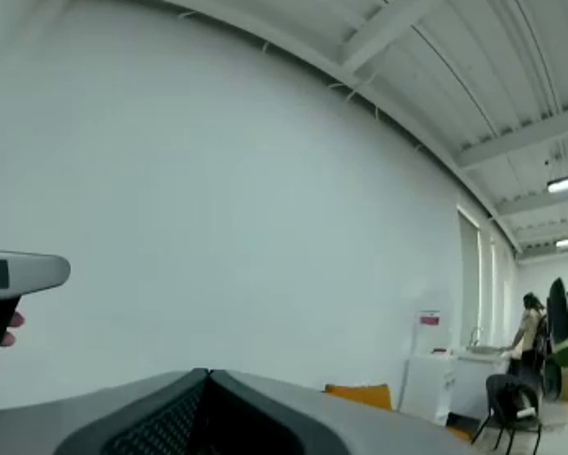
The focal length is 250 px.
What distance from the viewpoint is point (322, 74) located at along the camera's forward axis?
1.790 metres

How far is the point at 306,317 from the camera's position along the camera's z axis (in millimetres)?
1208

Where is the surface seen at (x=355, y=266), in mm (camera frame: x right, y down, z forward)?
(426, 226, 1488)

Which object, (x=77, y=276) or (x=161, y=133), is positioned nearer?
(x=77, y=276)

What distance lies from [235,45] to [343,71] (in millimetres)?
737

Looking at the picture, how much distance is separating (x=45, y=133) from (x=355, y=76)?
186.5 centimetres

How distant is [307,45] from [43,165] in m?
1.623

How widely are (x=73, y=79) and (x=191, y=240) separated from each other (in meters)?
0.944

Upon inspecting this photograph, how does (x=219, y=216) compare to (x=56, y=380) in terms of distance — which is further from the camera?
(x=219, y=216)

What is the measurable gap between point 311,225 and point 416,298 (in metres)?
1.127

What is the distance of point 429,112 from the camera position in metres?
2.129

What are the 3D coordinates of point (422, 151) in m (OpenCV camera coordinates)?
(1.401, -0.752, 2.444)

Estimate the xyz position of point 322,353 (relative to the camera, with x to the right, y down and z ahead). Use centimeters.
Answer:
(22.4, 64.5, 122.2)

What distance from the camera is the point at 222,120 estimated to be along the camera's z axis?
1.186 meters

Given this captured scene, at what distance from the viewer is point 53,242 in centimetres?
63.4

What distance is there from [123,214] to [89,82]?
26.59 inches

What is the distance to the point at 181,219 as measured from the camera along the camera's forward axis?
3.131 ft

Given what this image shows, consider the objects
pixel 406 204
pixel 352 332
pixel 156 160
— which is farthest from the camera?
pixel 406 204

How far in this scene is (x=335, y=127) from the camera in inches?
66.71

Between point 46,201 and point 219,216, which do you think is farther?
point 219,216

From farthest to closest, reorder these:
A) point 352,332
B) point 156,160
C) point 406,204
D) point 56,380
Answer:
point 406,204 → point 352,332 → point 156,160 → point 56,380

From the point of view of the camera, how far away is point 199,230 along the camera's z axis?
0.989 m

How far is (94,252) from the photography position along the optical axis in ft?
2.367
